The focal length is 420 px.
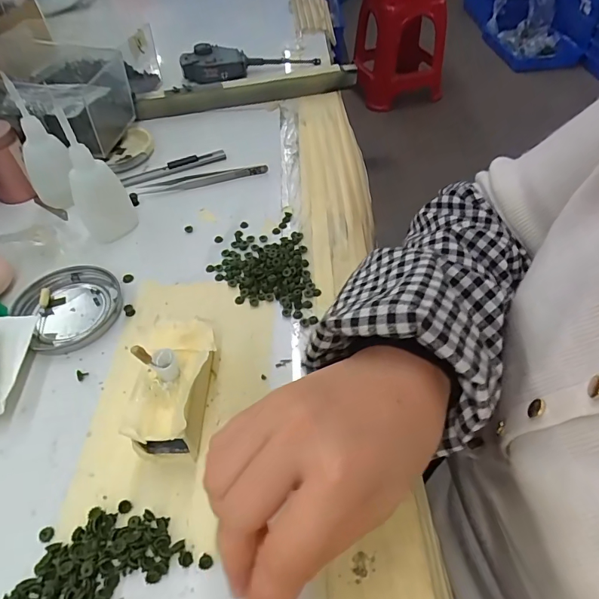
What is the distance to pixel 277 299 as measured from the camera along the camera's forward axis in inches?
12.83

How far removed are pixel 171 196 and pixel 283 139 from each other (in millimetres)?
147

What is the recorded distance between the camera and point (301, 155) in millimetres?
449

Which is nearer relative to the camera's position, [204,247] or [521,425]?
[521,425]

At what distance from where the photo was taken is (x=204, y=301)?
1.082 ft

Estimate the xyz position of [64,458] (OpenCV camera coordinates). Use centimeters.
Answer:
(-14.1, 9.5, 25.4)

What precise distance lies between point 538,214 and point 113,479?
1.037ft

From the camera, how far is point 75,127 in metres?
0.451

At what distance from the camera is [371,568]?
21.4 centimetres

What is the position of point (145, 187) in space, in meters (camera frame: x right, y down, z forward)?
(-0.153, -0.111, 0.422)

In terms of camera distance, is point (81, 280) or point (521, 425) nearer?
point (521, 425)

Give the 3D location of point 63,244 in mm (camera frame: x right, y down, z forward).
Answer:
(-199, -46, 358)

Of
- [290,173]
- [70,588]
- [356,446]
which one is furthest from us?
[290,173]

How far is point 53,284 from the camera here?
1.122 feet

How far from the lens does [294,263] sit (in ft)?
1.115

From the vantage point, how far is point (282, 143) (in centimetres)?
47.6

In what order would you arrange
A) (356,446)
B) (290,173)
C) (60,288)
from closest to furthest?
(356,446)
(60,288)
(290,173)

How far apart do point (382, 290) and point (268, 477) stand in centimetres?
12.3

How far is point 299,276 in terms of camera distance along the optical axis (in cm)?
33.4

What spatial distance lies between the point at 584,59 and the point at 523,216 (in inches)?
102.90

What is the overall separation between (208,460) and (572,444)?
6.63 inches

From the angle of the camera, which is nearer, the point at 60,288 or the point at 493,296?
the point at 493,296

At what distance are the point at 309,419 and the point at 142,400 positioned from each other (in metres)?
0.115
